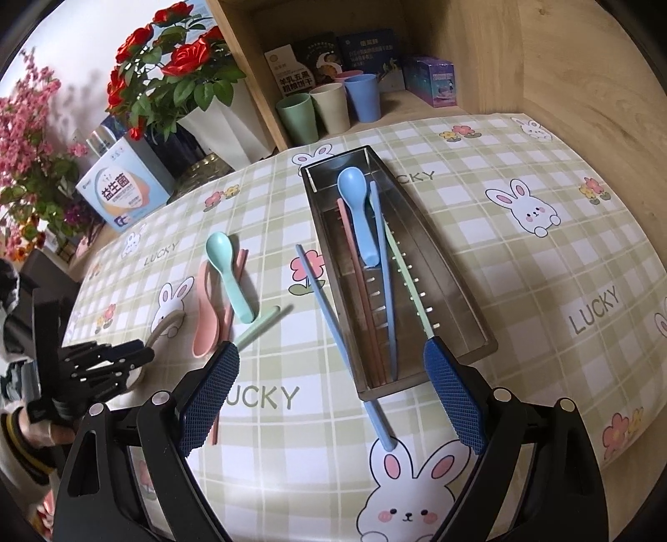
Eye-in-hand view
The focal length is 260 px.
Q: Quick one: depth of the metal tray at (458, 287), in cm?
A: The depth is 17.0 cm.
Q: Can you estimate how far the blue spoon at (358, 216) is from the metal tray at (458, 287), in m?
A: Straight line: 0.133 m.
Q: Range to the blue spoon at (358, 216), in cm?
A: About 26.4 cm from the camera.
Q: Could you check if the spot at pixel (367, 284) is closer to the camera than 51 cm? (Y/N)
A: Y
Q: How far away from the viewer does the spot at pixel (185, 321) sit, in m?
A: Somewhere near 0.279 m.
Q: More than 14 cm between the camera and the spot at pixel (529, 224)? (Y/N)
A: Y
